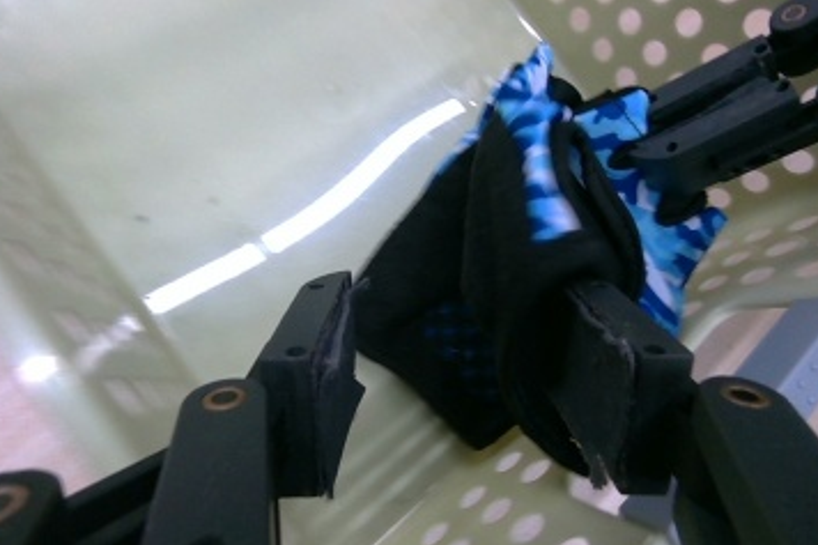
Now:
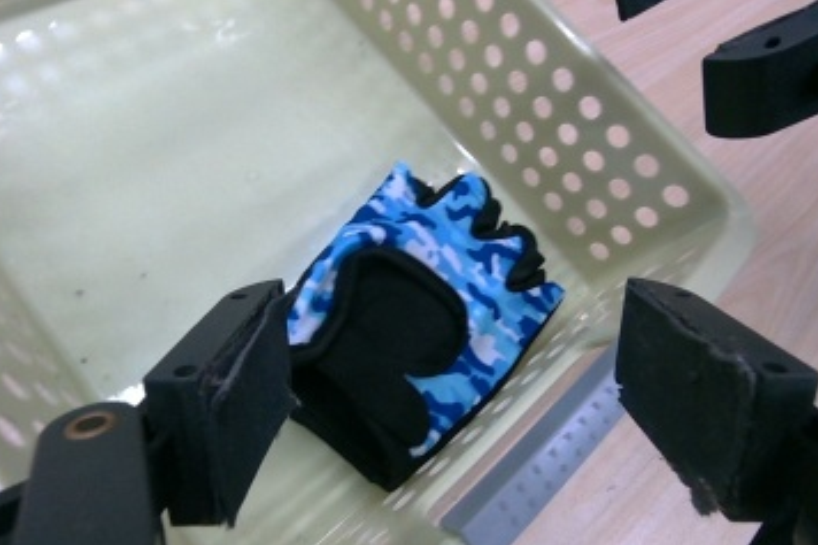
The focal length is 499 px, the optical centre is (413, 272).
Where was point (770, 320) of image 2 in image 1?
out of view
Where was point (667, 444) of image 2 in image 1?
on the gripper
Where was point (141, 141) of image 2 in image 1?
[199, 36]
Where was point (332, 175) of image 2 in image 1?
[420, 92]
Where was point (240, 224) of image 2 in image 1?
[319, 144]
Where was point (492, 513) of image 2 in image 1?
hidden
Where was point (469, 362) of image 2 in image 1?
hidden
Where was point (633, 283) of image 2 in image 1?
on the gripper
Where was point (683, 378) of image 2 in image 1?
on the gripper
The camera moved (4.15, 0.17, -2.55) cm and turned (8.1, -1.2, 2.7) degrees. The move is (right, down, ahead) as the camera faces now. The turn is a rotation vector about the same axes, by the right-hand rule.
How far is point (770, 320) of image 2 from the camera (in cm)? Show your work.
Same point in image 1: out of view, so can't triangulate
Depth by eye: about 25.8 cm
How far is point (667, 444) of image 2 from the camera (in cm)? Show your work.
Same point in image 1: it moves with the camera, so can't triangulate
Depth by eye: about 8.3 cm
